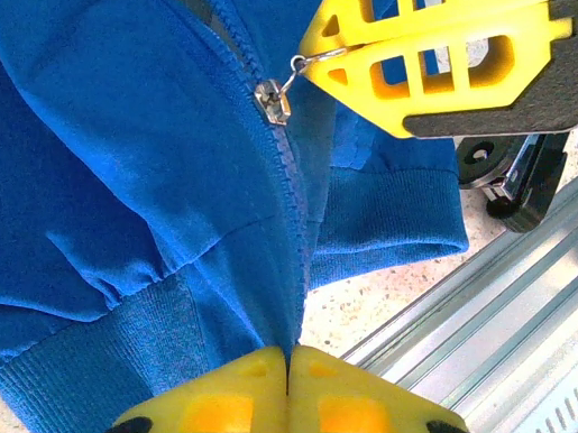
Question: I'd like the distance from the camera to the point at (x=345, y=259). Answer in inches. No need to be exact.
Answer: I'd estimate 9 inches.

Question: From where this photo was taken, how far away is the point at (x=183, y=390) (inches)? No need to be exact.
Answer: It's 3 inches away.

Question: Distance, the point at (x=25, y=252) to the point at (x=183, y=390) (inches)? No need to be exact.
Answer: My estimate is 4 inches.

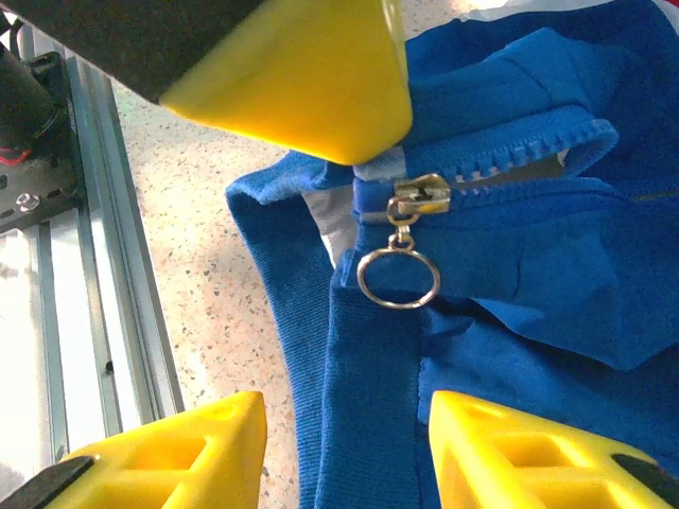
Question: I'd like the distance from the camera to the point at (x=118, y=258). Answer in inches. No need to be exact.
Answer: I'd estimate 11 inches.

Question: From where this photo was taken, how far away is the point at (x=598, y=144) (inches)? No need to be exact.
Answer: It's 4 inches away.

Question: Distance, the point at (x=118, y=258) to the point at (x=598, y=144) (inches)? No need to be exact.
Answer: My estimate is 11 inches.

